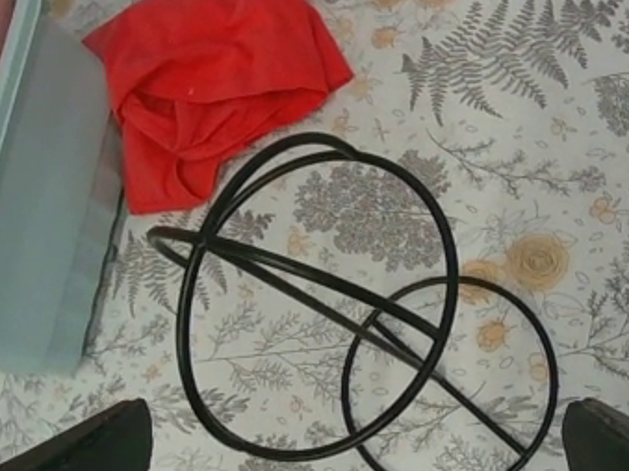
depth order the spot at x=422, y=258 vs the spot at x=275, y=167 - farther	The spot at x=275, y=167
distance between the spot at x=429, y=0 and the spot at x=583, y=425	19.2 inches
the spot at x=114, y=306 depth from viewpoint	24.0 inches
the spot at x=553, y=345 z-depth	17.3 inches
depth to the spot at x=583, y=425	5.2 inches
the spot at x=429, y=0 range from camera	22.4 inches
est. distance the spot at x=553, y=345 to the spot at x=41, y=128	15.1 inches
